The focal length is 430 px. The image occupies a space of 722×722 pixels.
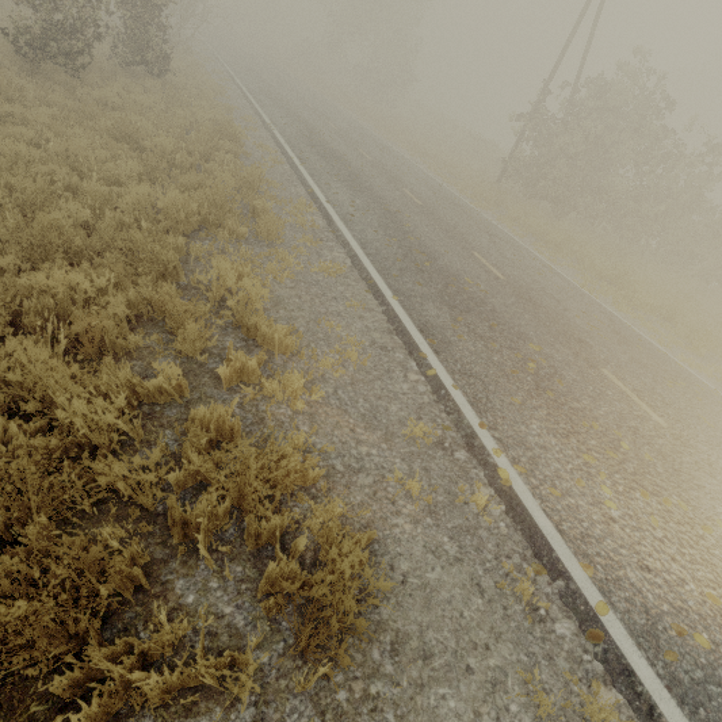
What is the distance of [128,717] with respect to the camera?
2499mm

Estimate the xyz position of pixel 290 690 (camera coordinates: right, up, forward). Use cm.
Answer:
(-45, -213, 273)

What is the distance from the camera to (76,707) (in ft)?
8.28

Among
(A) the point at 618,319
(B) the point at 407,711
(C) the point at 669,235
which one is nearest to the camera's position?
(B) the point at 407,711

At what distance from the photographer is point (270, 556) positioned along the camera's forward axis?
3.43m

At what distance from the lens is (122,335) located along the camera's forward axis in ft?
17.0

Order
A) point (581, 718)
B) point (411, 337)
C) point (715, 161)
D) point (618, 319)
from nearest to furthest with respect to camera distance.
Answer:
point (581, 718), point (411, 337), point (618, 319), point (715, 161)

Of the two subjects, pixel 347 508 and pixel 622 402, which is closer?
pixel 347 508

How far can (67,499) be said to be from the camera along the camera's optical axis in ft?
10.8

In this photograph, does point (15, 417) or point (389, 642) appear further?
point (15, 417)

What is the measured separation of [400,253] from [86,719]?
28.9ft

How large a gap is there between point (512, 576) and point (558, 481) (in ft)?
4.85

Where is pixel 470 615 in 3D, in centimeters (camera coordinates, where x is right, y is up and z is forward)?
(92, -212, 346)

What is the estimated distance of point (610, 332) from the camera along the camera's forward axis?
969 centimetres

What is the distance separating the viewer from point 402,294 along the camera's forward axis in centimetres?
800

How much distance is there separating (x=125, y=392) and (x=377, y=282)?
16.3ft

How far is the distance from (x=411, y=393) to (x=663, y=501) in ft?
11.1

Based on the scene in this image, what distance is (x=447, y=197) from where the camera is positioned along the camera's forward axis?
661 inches

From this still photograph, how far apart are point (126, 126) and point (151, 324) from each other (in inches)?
291

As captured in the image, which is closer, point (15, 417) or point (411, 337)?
point (15, 417)

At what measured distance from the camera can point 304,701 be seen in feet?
8.86

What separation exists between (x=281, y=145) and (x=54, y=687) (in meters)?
15.8
